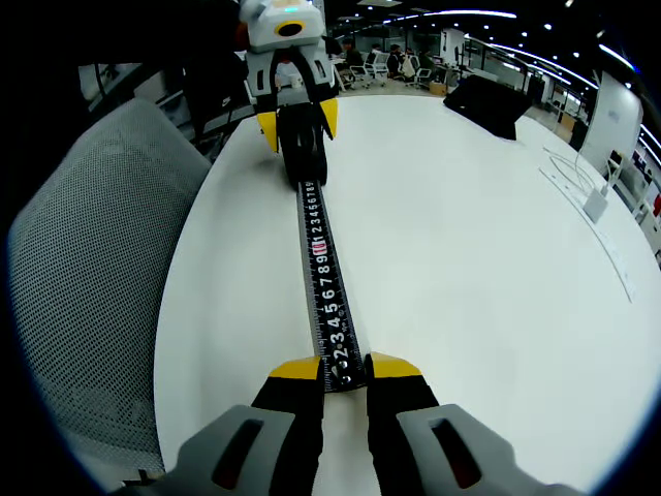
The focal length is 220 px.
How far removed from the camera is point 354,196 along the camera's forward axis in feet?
0.720

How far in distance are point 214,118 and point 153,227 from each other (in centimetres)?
99.9

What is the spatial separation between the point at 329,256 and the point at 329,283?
0.023m

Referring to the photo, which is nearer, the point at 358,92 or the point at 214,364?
the point at 214,364

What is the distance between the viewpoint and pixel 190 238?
0.207 m

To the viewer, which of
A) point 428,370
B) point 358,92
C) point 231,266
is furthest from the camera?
point 358,92

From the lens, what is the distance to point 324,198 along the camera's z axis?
0.222m

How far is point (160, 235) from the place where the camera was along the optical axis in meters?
0.208

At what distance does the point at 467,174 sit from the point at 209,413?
36.5 cm

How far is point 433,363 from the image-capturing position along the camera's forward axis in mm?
119

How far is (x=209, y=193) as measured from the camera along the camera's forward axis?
0.257 m

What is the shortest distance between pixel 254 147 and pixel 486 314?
1.319 feet

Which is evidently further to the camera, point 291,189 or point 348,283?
point 291,189

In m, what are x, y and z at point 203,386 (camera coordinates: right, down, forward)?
(-0.099, 0.097, 0.115)

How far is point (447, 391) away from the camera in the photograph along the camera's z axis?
106 mm

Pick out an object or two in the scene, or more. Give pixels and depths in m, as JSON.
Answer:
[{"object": "case", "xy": [303, 145], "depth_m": 0.193}, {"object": "blade", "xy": [320, 269], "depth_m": 0.158}]

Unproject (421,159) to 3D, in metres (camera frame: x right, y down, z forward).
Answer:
(0.111, -0.126, 0.261)

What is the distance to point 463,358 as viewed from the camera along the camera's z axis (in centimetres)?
11.8
